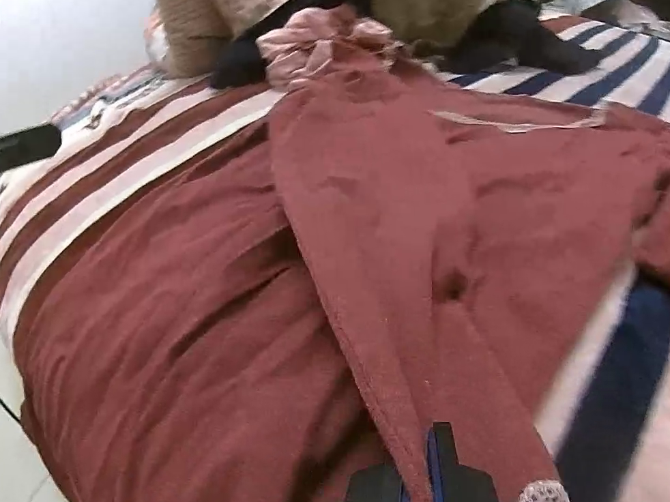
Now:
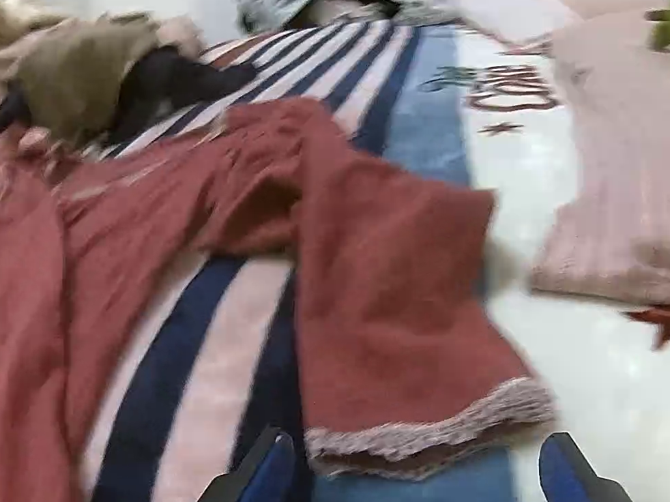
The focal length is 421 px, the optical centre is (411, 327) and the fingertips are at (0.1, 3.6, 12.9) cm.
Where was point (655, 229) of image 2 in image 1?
out of view
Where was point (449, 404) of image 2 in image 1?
out of view
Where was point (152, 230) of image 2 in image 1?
[581, 214]
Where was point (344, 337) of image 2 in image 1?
out of view
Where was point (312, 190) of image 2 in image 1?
out of view
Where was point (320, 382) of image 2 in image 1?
out of view
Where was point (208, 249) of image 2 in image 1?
[635, 262]
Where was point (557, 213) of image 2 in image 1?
out of view
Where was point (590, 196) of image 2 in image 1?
out of view
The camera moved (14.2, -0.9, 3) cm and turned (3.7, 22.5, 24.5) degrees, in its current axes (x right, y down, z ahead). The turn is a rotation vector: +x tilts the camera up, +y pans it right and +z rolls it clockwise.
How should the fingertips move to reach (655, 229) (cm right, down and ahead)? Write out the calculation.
Match in image 1: out of view, so can't triangulate
Estimated depth ≈ 17.6 cm
Right of the camera ≈ 11.8 cm
Down from the camera ≈ -4.8 cm
Offset = (right, down, depth) - fingertips = (11.8, -4.8, 17.6) - (0.1, 3.6, 12.9) = (11.7, -8.4, 4.7) cm
Would the fingertips close on that exact spot? no
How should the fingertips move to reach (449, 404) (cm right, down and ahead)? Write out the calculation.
Match in image 1: out of view, so can't triangulate
Estimated depth ≈ 14.1 cm
Right of the camera = (x - centre x) * depth / focal length = (449 - 411) * 14.1 / 421 = 1.3 cm
Down from the camera = (y - centre y) * depth / focal length = (404 - 327) * 14.1 / 421 = 2.6 cm
Offset = (right, down, depth) - fingertips = (1.3, 2.6, 14.1) - (0.1, 3.6, 12.9) = (1.2, -1.0, 1.2) cm
Would the fingertips close on that exact spot? maybe
